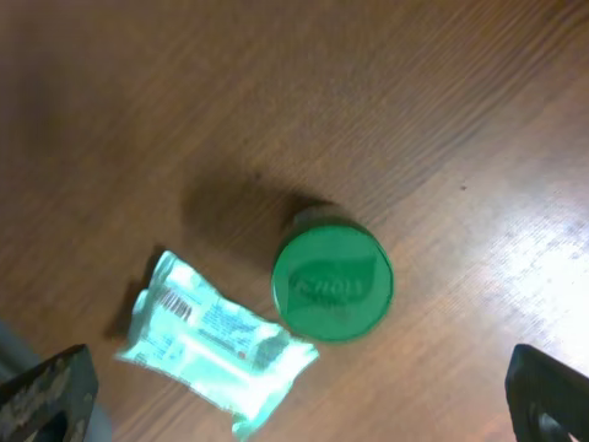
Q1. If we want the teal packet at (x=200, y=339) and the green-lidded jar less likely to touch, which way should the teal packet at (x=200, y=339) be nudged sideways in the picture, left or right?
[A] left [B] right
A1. A

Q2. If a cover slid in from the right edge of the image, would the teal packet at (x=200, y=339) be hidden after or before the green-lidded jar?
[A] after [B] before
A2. A

